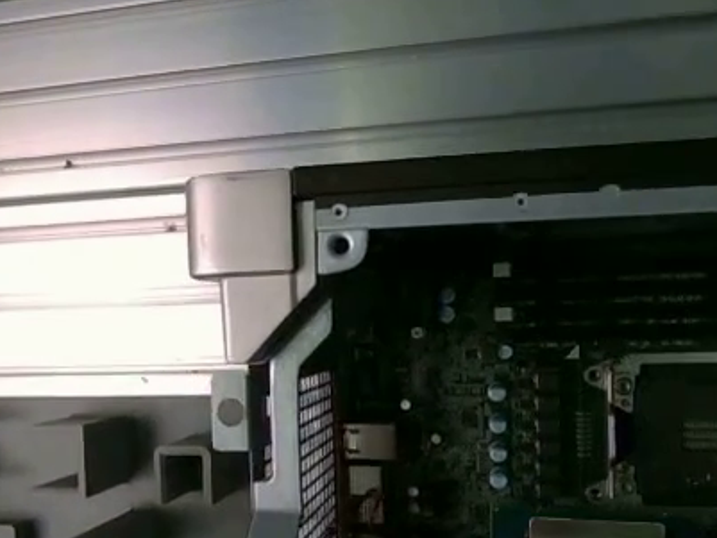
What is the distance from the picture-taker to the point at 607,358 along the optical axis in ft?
1.034

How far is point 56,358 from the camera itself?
41.6cm

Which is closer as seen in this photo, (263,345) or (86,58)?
(263,345)

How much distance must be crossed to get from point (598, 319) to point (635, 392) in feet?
0.120

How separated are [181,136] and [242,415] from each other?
0.760ft

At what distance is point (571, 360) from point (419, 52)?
16.9 centimetres

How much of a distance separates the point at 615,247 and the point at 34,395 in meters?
0.332

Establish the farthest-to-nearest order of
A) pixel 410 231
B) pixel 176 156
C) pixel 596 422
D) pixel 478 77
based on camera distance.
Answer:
pixel 176 156, pixel 478 77, pixel 596 422, pixel 410 231

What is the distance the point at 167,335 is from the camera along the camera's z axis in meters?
0.393

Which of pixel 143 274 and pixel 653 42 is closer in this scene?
pixel 653 42

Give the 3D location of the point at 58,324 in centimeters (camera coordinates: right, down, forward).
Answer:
(-17.7, 3.3, 41.7)

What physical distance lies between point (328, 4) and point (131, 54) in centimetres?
11.9

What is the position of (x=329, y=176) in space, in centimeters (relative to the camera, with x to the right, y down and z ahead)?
(-0.8, -2.6, 20.3)

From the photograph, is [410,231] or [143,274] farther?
[143,274]

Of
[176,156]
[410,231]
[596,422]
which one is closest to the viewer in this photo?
[410,231]

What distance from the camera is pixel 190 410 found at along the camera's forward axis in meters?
0.383

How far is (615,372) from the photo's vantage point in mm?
313

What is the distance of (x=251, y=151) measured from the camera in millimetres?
387

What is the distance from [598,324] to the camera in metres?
0.317

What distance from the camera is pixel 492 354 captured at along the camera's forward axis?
1.067 ft

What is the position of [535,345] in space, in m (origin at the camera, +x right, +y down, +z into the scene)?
(0.081, 0.035, 0.322)

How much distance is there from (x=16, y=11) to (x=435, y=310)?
0.310m

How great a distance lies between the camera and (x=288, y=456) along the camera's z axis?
211 millimetres
